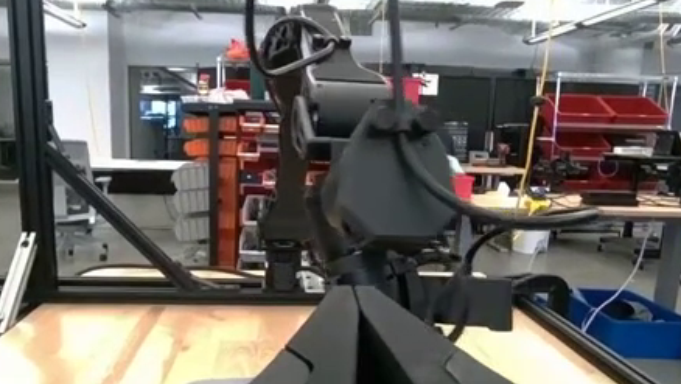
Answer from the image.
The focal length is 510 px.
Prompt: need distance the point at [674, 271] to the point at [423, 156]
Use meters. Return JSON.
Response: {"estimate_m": 3.09}

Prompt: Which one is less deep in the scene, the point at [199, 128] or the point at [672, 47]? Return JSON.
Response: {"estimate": "point at [199, 128]"}

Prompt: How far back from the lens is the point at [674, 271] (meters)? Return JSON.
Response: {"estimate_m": 2.79}

